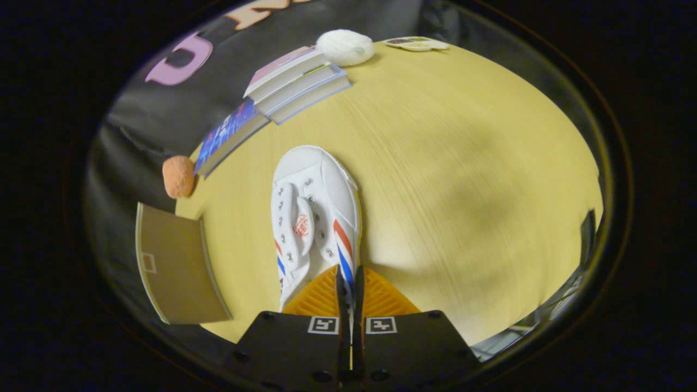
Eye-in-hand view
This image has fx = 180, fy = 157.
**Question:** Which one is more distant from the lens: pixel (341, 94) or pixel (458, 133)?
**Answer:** pixel (341, 94)

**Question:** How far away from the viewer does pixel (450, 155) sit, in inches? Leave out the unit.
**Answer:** 6.6

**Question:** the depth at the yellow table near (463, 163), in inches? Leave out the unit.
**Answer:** 6.3

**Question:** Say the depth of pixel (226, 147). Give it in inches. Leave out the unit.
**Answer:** 12.1

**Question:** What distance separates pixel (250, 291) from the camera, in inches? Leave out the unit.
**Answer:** 8.1

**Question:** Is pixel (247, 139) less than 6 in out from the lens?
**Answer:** No

